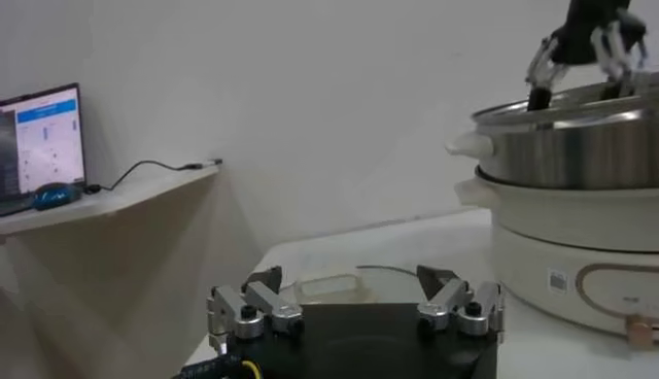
Question: What's the distance to the point at (424, 179) from the camera position?
A. 73.3 cm B. 49.3 cm
Answer: A

Question: How much is the distance from the point at (90, 303) to the steamer near (577, 144)?
A. 160.3 cm B. 113.1 cm
Answer: B

Question: distance from the point at (424, 179) to the point at (386, 249)?
A. 5.8 cm B. 13.1 cm C. 8.7 cm D. 19.6 cm
Answer: D

Question: The point at (558, 94) and the point at (493, 48): distance?
A. 10.8 cm B. 21.5 cm
Answer: B

Question: Does the gap between the lens and the point at (510, 337) exceed 46 cm?
A. Yes B. No
Answer: B

Question: If I'm looking through this camera, how far away is the point at (386, 249)?
A. 62.9 cm B. 100.3 cm
Answer: A

Question: Which is the more faraway one, the steamer near (577, 144) or the point at (493, 48)?
A. the steamer near (577, 144) B. the point at (493, 48)
Answer: B

